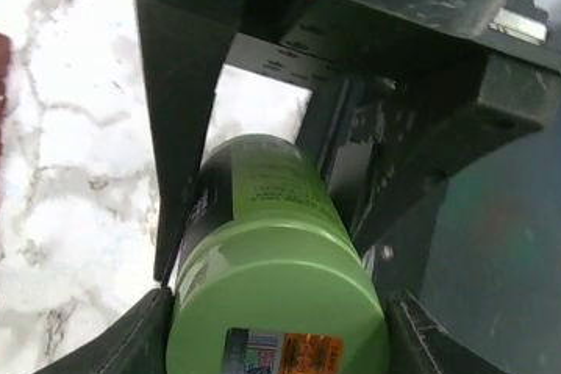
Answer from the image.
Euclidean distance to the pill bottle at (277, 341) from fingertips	0.7 inches.
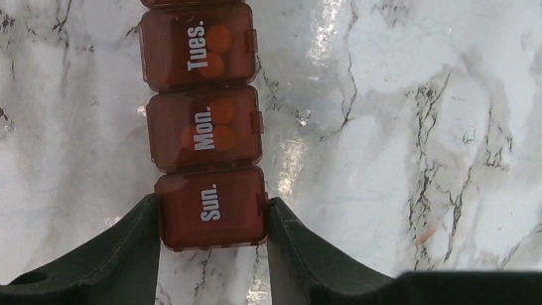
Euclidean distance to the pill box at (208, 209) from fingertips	0.3 inches.
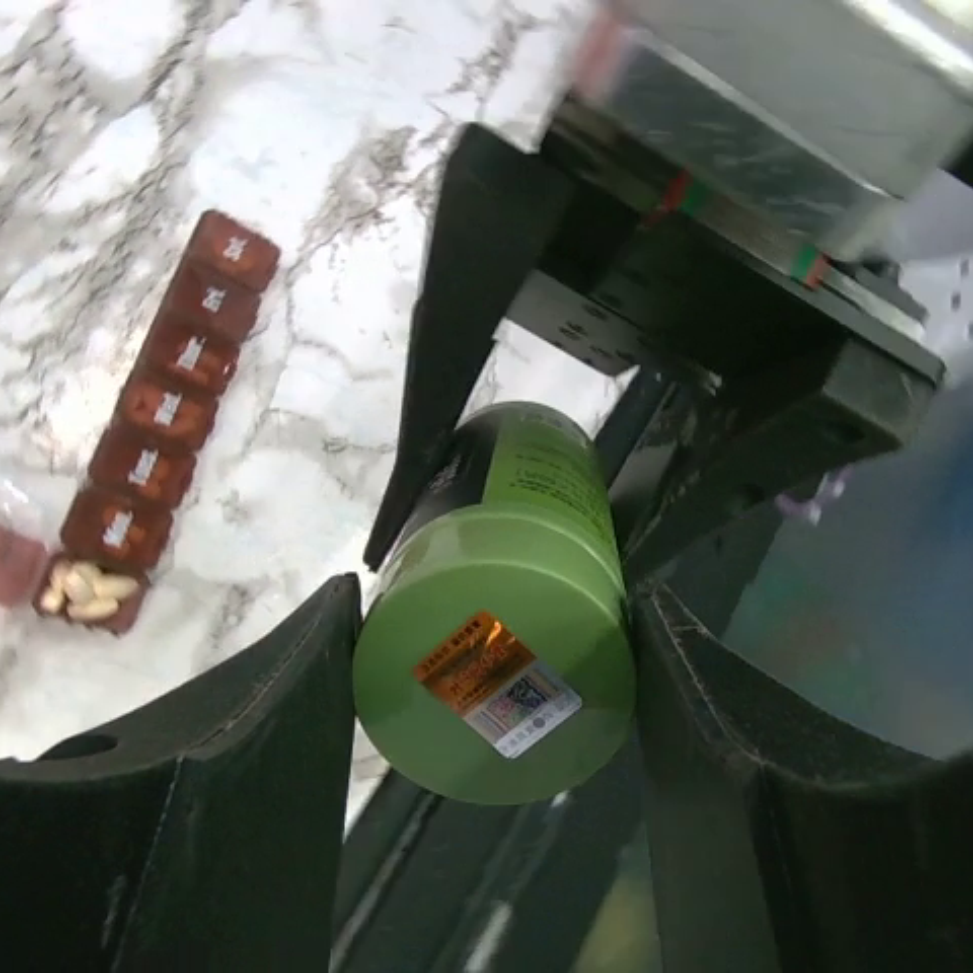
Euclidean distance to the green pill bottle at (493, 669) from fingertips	0.7 inches.
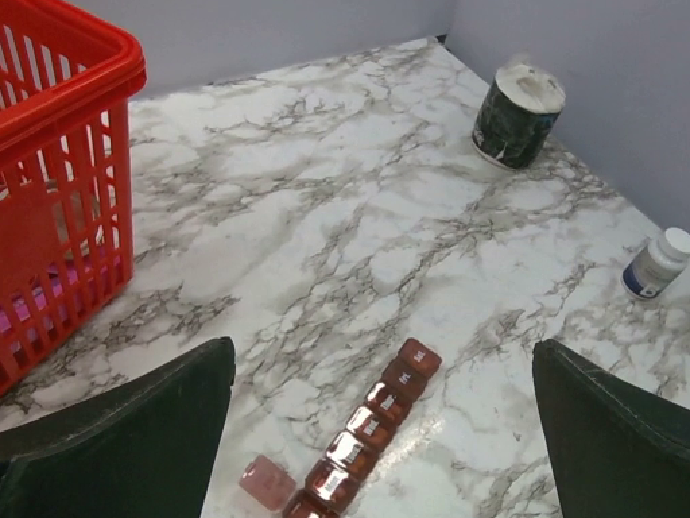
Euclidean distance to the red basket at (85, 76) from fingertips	10.9 inches.
